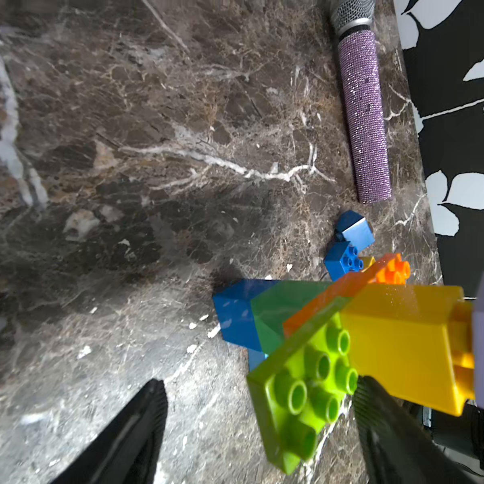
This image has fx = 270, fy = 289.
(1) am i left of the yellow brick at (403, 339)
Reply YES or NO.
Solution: YES.
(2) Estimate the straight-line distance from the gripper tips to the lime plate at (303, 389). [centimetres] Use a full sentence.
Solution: The lime plate at (303, 389) sits 1.6 cm from the gripper's fingertips.
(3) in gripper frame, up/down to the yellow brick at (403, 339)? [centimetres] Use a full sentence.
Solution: On the wrist cam picture, the yellow brick at (403, 339) is away from where the fingers aim, vertically, by 1.2 cm up.
